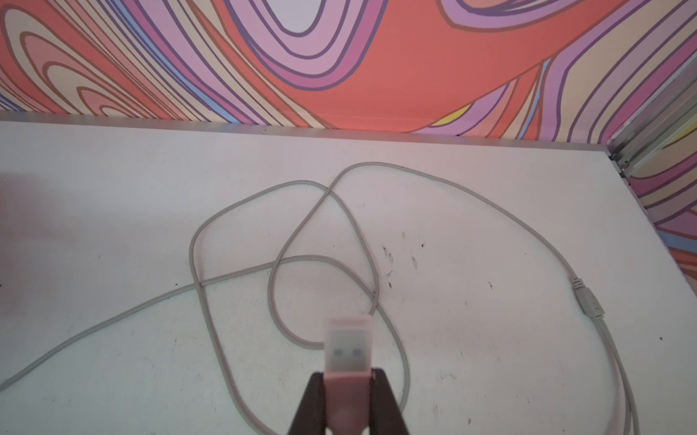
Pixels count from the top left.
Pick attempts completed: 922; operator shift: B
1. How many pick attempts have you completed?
922 pick attempts
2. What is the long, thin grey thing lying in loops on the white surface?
It is a cable.
3. what is distance between the spot at pixel column 626, row 139 and the point seen at column 348, row 349
Use inches. Tell me briefly.
They're about 20.0 in apart.
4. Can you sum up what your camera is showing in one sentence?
A long grey cable lies in loose loops on a white surface, with a colourful swirl-patterned panel behind it and a dark gripper holding a pale and pinkish object at the bottom.
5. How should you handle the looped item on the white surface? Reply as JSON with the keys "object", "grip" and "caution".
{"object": "grey cable", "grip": "pinch it gently and lift slowly", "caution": "let the loops come free without pulling them into a knot or bending the cable sharply"}
